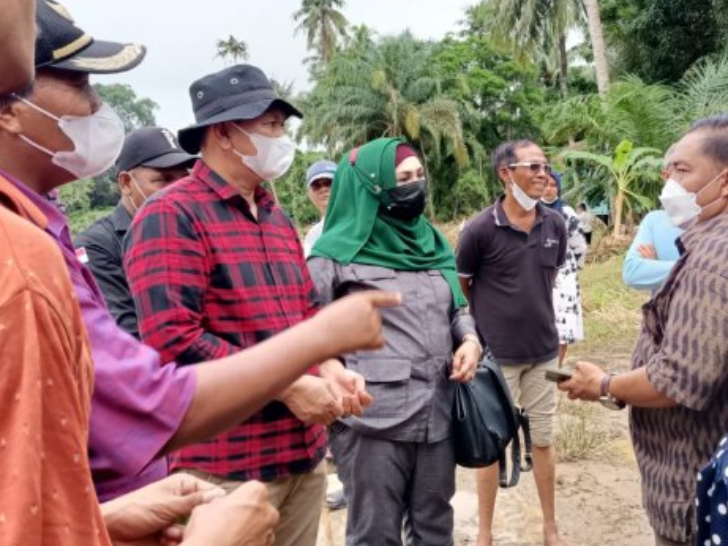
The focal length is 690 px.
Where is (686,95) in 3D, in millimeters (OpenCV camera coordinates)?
(6410, -3539, 13152)

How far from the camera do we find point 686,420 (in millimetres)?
1911

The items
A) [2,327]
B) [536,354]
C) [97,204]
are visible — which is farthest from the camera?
[97,204]

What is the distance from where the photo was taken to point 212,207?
88.8 inches

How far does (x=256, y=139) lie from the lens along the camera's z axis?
2.36m

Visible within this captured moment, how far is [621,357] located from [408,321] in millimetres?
4791

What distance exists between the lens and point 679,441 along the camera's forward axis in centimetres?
192

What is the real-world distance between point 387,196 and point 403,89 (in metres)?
21.8

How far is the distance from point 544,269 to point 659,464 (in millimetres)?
1746

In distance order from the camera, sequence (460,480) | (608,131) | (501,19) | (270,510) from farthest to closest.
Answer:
(501,19) > (608,131) > (460,480) > (270,510)

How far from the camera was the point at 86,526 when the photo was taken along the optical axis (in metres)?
0.72

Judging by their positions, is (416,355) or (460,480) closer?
(416,355)

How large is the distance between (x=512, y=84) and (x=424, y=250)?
79.3 ft

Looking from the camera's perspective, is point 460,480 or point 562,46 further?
point 562,46

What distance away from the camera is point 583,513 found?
3.70 m

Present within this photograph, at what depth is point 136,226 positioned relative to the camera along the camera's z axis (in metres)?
2.22

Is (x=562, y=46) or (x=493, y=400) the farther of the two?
(x=562, y=46)

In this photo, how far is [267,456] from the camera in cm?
225

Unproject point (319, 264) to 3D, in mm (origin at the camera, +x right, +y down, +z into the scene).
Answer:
(-159, -33, 2615)

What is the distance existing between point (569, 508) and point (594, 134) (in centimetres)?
1086

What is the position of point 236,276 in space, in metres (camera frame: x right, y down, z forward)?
(-0.39, 0.01, 2.20)

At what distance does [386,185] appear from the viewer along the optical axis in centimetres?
260

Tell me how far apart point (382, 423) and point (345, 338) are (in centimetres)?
135
